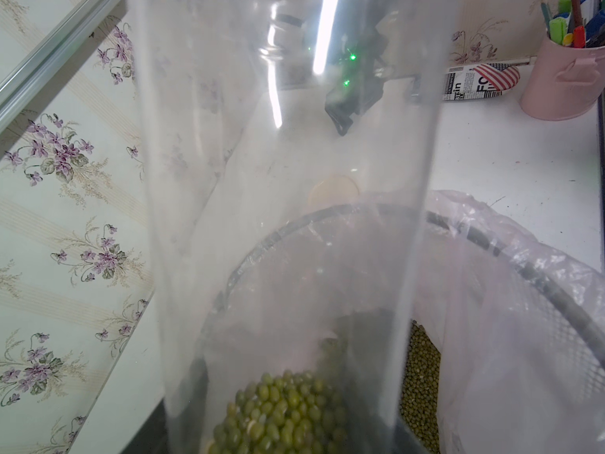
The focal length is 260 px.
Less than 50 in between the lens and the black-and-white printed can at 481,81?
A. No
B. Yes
B

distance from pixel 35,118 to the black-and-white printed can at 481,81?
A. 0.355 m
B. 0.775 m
B

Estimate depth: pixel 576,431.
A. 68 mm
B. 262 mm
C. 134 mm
C

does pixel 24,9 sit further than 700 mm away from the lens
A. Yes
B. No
B

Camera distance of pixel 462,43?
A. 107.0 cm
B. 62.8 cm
B

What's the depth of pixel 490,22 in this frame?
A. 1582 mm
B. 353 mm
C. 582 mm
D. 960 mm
C

